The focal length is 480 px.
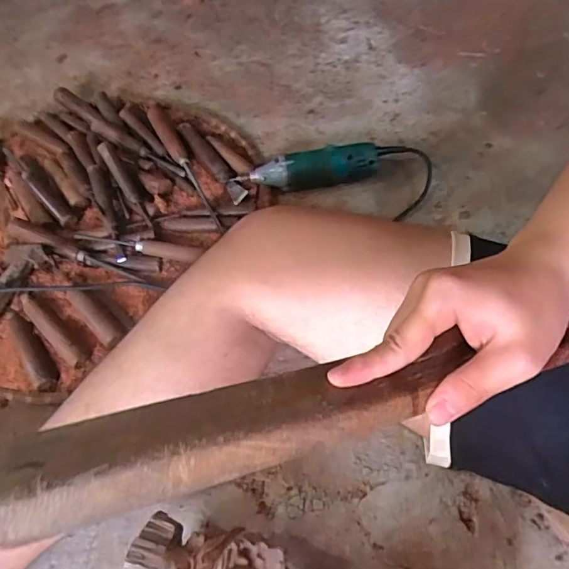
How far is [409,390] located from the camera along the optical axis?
0.269 metres

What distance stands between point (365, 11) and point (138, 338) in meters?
0.732

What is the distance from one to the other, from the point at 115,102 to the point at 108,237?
24.0 centimetres

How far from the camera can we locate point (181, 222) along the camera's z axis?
0.659 m

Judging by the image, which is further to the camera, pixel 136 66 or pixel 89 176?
pixel 136 66

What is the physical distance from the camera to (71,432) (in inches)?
10.00

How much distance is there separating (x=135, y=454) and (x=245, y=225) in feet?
1.000

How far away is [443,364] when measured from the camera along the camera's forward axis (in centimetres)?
28.1

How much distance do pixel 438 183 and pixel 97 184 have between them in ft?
1.597

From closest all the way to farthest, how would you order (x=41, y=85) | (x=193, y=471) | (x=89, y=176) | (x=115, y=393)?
(x=193, y=471) < (x=115, y=393) < (x=89, y=176) < (x=41, y=85)

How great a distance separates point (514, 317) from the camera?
0.258 metres

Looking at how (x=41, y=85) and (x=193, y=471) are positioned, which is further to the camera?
(x=41, y=85)

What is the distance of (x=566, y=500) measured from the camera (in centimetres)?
38.9

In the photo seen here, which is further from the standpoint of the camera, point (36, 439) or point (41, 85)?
point (41, 85)

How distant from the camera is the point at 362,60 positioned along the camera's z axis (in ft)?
2.719

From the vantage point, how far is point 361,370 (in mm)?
263

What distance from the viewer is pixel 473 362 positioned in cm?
26.7

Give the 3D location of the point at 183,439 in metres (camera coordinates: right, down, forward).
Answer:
(-0.051, 0.078, 0.241)

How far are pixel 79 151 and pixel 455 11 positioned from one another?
0.733 metres

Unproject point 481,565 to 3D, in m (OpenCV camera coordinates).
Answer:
(0.193, 0.275, 0.466)

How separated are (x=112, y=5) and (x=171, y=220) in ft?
1.266

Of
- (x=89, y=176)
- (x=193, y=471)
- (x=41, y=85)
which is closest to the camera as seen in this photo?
(x=193, y=471)

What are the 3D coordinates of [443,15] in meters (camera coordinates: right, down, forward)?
(0.299, -0.507, 0.897)
